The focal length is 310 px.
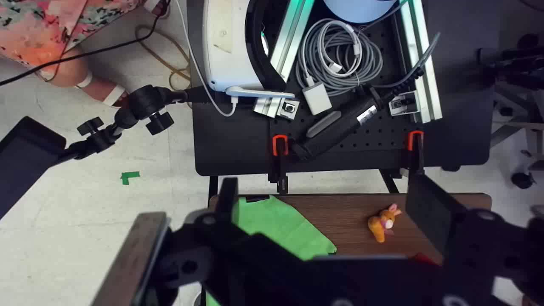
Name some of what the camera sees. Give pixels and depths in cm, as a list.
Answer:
- toy (381, 223): 67.5 cm

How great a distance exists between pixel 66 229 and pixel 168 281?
1.465 meters

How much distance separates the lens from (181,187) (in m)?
1.336

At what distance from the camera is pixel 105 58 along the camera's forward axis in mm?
1290

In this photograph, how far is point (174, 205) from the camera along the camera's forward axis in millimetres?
1339

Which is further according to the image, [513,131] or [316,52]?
[513,131]

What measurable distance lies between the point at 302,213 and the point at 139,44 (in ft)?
3.484

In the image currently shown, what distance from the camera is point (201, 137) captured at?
1.961 ft

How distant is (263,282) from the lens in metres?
0.081

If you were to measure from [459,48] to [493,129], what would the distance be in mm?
1113

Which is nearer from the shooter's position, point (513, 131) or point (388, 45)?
point (388, 45)

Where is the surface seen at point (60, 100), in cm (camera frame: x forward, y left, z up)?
(125.3, 84.9, 21.7)

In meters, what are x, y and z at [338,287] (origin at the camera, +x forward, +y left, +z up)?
(0.073, -0.016, -0.031)

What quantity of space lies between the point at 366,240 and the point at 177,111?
93.3 cm

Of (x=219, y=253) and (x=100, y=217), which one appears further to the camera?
(x=100, y=217)

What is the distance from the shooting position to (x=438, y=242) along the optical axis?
0.435 feet

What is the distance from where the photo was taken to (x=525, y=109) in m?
1.478

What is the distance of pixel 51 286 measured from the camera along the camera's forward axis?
131.9 centimetres
